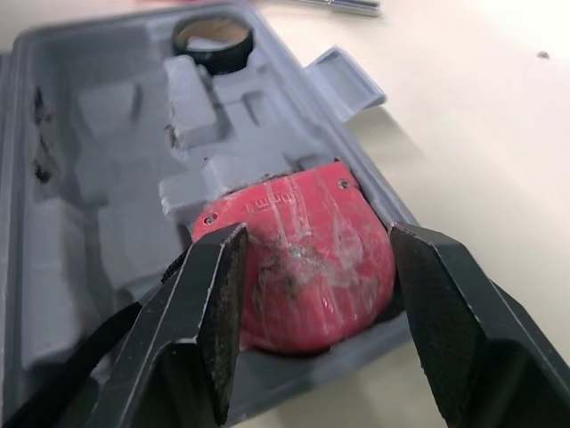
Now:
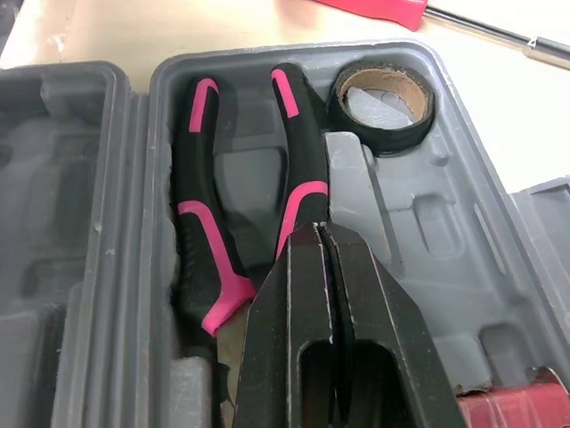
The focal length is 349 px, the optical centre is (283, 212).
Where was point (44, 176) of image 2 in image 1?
out of view
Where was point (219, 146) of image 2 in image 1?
[79, 83]
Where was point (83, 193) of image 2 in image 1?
out of view
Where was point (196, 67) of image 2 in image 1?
[53, 32]
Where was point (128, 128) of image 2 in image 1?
out of view
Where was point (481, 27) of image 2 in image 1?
out of view
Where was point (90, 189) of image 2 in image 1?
out of view
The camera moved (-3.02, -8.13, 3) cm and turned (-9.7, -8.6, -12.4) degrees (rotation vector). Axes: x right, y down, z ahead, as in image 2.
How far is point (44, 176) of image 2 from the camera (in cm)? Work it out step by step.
Match in image 1: out of view, so can't triangulate
Depth by eye: about 13.0 cm
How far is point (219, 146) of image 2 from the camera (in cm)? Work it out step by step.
Match in image 1: (79, 83)
Lens distortion: small
With the camera's turn undone = (79, 83) rotated by (9.7, 8.6, 12.4) degrees = (168, -15)
Disparity in y = -15 - 146 = -161 px
Pixels from centre = -15 - 212 = -227 px
Depth = (focal length * move down - pixels from centre * move ahead) / disparity = (349 * (-8.13) - (-227) * 3) / (-161) = (-2837.37 - (-681)) / (-161) = -2156.37 / (-161) = 13.4 cm
